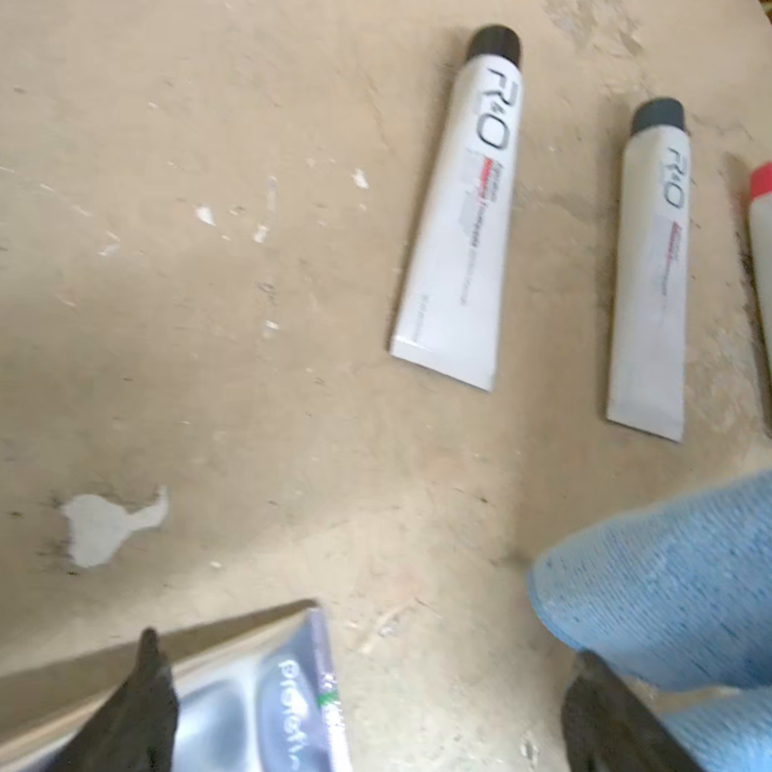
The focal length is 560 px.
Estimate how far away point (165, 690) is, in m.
0.088
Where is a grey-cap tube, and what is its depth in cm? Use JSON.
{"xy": [651, 271], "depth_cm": 27.8}
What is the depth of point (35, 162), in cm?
19.6
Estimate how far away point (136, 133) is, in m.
0.213
